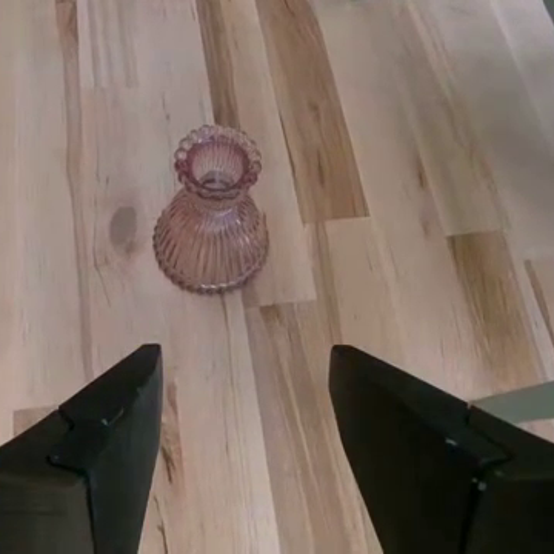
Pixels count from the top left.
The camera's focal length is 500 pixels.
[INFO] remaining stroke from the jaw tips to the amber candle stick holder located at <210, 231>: 0.16 meters.
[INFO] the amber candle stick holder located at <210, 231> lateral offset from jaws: Left 0.01 meters.
